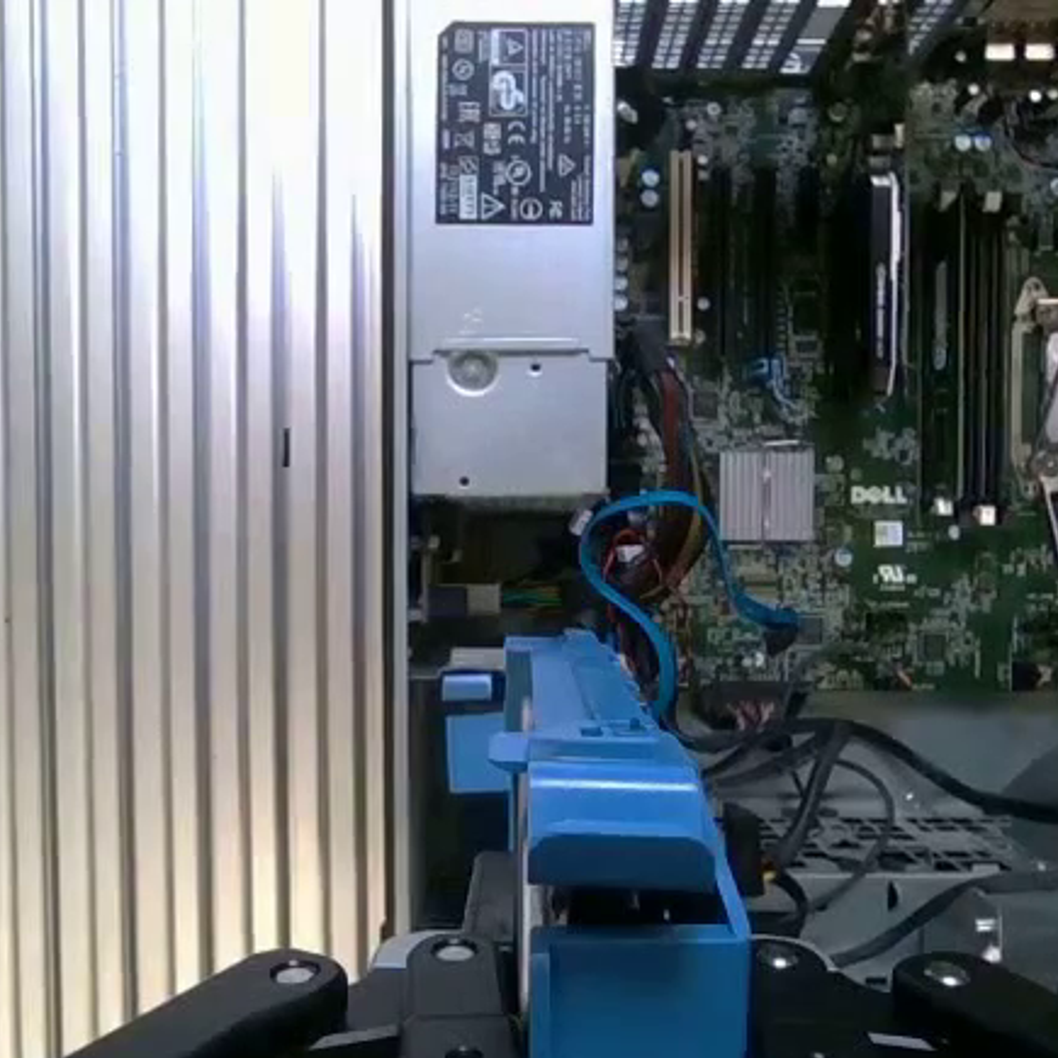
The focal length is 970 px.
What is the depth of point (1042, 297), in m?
0.446
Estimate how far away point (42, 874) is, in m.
0.475
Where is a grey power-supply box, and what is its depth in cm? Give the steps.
Pixel: (511, 110)
Edges: (409, 249), (611, 249)
Size in pixels = 611 - 409 = 202 px
Physical size ≈ 6.4 cm
Depth = focal length × physical size / size in pixels = 970 × 6.4 / 202 = 30.7 cm
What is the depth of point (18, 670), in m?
0.471
